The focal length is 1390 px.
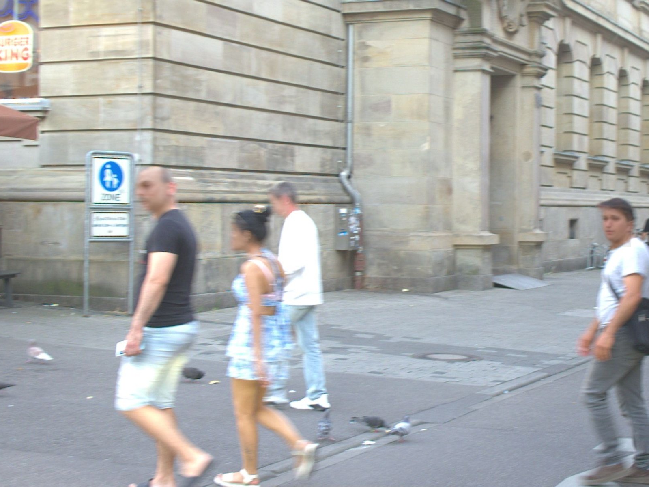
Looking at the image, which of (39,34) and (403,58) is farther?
(403,58)

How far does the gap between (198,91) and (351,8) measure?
5.52 metres

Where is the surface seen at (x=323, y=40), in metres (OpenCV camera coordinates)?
(-0.01, -3.27, 22.61)

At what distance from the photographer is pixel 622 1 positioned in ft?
126

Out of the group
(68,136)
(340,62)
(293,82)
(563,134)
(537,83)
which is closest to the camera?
(68,136)

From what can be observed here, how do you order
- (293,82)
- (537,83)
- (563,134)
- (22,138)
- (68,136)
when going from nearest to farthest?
(22,138)
(68,136)
(293,82)
(537,83)
(563,134)

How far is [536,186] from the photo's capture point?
27.4 metres

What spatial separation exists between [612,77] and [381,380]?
26492 mm

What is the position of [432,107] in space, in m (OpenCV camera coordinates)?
(1.81, -2.27, 23.36)

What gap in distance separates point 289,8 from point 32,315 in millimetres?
6956

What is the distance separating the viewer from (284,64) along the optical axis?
21320 mm

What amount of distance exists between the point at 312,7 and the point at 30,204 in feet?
19.9

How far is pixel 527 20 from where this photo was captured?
86.0 feet

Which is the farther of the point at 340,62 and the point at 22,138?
the point at 340,62

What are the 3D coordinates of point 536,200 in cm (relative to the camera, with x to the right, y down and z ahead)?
(420, -85, 2744)

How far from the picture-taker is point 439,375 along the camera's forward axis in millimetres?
13806

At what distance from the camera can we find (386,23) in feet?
77.7

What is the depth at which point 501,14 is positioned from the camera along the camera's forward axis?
80.4ft

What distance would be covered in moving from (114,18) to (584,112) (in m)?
18.8

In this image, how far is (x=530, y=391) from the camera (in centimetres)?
1296

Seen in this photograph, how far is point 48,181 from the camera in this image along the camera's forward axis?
18889mm

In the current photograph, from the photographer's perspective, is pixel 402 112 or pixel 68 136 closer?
pixel 68 136

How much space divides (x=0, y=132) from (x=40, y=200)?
93.3 inches
